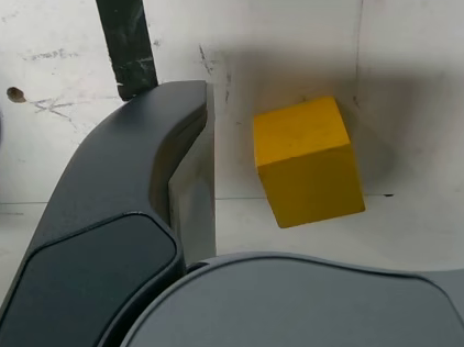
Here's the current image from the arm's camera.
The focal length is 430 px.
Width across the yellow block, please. approximately 0.038 m
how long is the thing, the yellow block approximately 0.053 m
